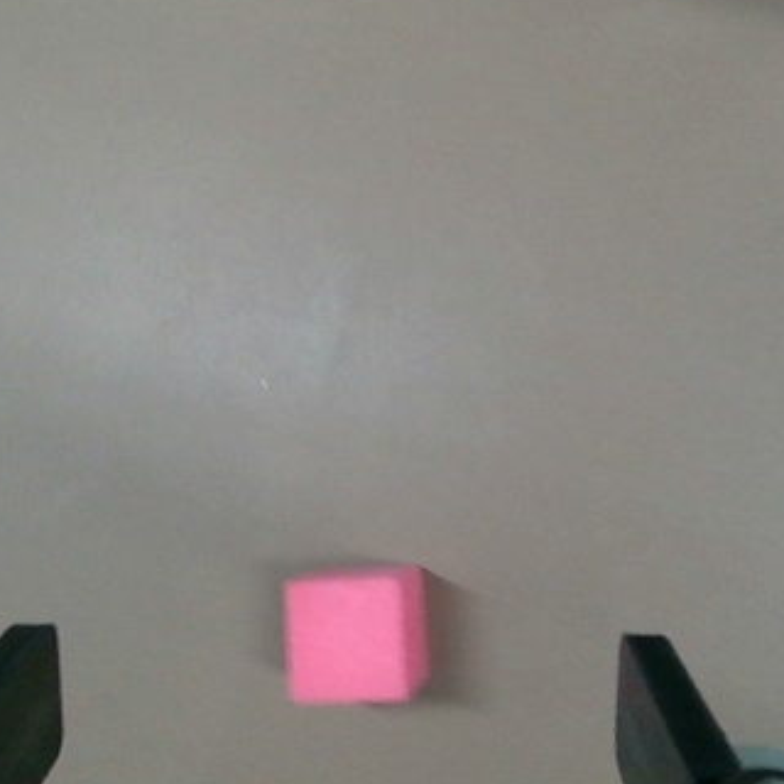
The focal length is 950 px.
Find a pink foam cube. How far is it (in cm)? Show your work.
Position in the image: (351, 621)
Edges: (289, 640), (426, 632)
Span in pixels = sqrt((426 - 289)**2 + (640 - 632)**2) = 137 px
Physical span ~ 6.9 cm
Distance = focal length * physical span / span in pixels = 950 * 6.9 / 137 = 47.8 cm
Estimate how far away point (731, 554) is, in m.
0.493
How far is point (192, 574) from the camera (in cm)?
55.6
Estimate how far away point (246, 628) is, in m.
0.544
